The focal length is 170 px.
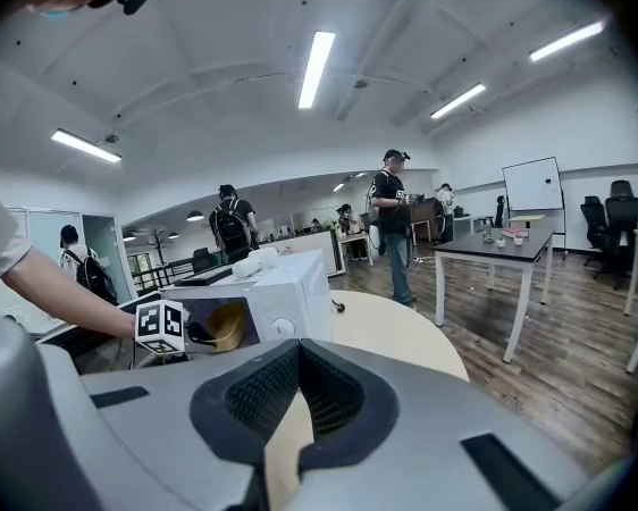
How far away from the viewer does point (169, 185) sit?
104.56 inches

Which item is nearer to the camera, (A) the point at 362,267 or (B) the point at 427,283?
(B) the point at 427,283

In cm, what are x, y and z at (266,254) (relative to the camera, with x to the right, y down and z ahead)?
(-12.5, -0.1, 39.5)

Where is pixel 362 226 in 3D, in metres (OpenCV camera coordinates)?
(1.245, -0.818, 4.812)

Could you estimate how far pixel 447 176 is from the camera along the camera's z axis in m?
4.101

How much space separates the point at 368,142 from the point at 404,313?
432.9 centimetres

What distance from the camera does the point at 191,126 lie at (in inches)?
100.23

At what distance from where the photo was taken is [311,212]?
5.313 meters

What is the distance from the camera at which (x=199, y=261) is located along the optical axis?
299.0cm

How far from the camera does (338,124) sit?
3.412 metres

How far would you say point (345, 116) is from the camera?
10.688 ft

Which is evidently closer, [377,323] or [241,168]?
[377,323]

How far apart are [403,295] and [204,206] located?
5.571 metres

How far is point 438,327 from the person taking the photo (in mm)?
1481

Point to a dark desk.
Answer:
(489, 248)

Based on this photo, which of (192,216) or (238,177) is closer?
(238,177)

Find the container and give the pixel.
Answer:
[225,326]

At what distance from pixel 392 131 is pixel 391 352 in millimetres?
5132

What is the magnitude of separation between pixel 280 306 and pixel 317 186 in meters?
5.435
